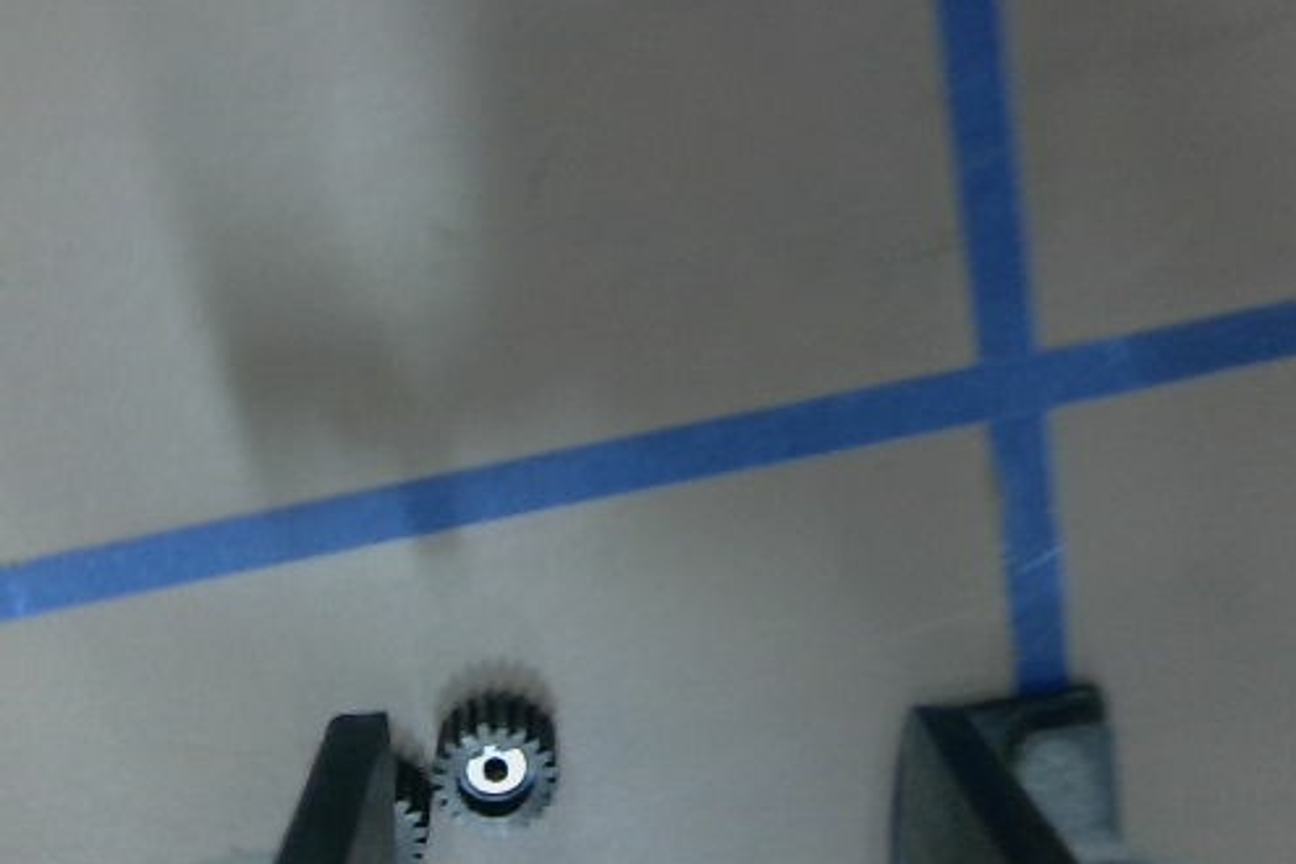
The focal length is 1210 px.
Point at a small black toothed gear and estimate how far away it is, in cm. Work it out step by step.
Position in the image: (496, 755)
Opposite edges: (496, 692), (496, 826)
Size in pixels = 826 − 692 = 134 px
True size ≈ 2.4 cm
Distance from the camera = focal length × true size / size in pixels = 1210 × 2.4 / 134 = 21.7 cm
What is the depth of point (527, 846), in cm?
22.0
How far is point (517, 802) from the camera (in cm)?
21.4
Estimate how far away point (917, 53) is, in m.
0.19
